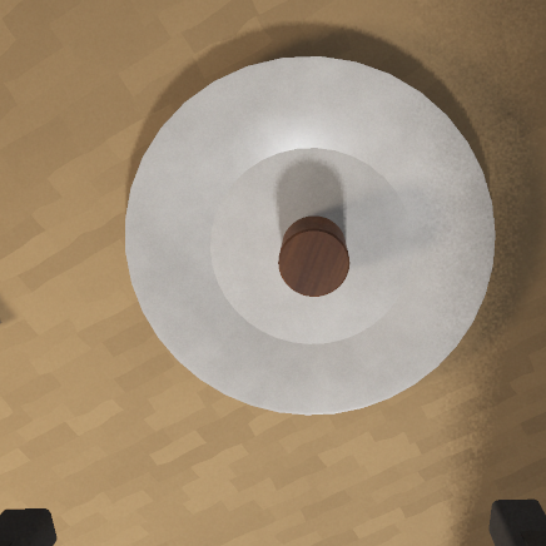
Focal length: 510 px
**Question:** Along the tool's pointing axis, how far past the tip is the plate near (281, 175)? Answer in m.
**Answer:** I'd say 0.243 m.

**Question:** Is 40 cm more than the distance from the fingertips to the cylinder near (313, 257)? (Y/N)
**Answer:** Y

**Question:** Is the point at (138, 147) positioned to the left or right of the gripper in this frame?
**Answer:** Left, no doubt.

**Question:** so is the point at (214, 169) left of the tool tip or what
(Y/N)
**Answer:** Y

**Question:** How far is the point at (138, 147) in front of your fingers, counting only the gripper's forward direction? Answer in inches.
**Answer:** It's 9.6 in.

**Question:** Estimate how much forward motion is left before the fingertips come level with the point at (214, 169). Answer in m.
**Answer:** Roughly 0.237 m.

